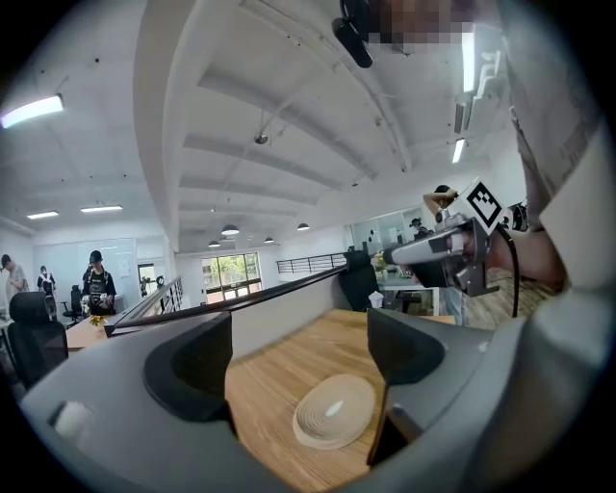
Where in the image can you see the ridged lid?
(335, 412)

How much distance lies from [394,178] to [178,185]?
6.933 m

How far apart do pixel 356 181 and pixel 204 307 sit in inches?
237.48

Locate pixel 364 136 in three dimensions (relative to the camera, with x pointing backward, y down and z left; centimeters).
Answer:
(-291.4, -264.1, -145.6)

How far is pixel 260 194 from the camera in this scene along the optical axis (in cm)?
492.9

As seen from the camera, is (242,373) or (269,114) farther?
(269,114)

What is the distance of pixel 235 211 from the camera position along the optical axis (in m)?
5.393

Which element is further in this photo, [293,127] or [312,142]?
[312,142]

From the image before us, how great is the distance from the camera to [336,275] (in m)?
1.212

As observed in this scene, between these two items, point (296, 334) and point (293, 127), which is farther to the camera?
point (293, 127)

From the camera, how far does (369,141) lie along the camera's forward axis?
10.097 ft

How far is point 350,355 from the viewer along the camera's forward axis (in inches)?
19.74

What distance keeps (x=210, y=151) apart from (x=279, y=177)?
2.342m

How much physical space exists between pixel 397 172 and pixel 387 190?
29.58 inches

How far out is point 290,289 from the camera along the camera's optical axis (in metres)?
0.874

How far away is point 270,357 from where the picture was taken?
0.564 metres

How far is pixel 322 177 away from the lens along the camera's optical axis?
5.011m

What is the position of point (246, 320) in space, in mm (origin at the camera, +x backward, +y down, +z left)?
(-645, 378, 287)
